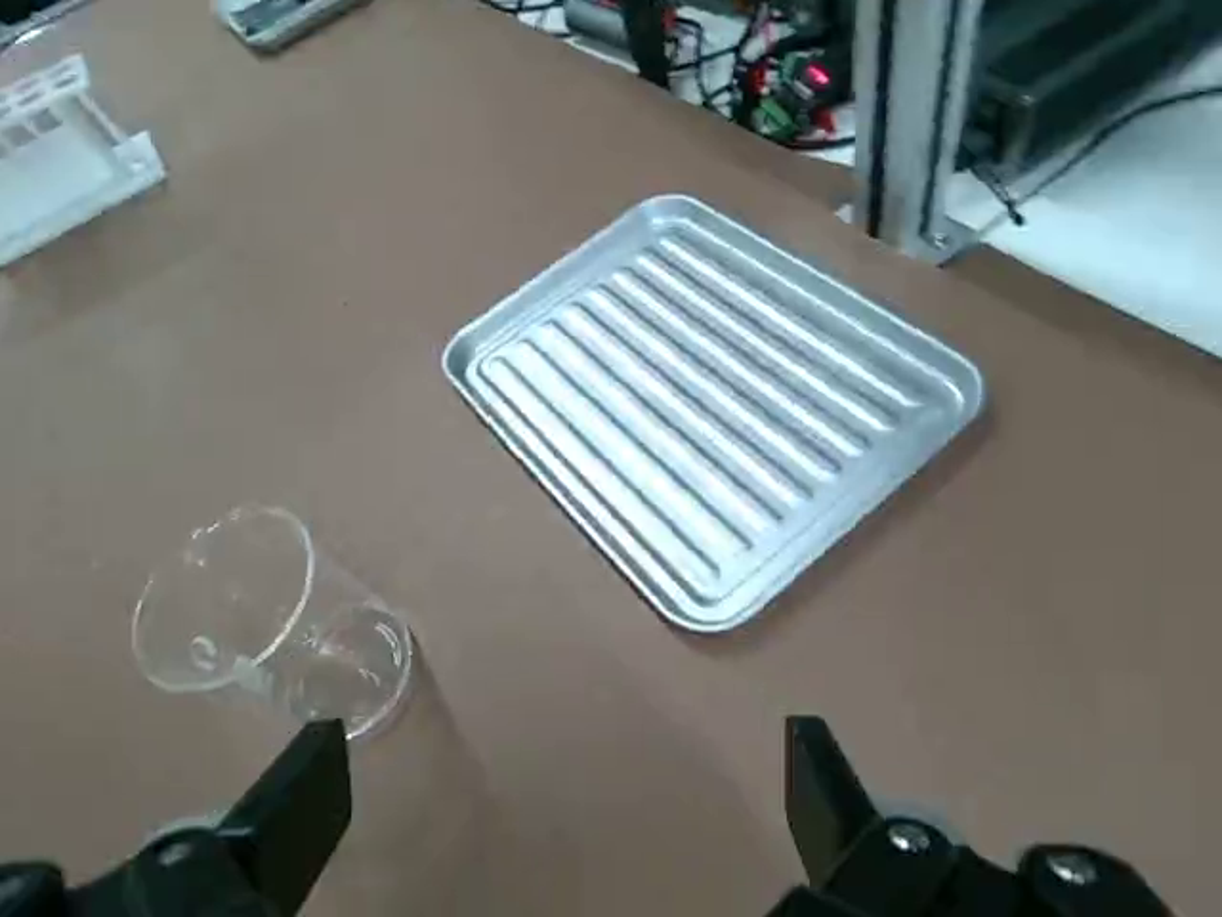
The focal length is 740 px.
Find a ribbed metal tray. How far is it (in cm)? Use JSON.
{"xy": [715, 405], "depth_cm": 40.5}
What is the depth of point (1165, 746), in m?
0.272
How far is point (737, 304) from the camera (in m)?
0.441
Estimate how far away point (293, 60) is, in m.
0.792
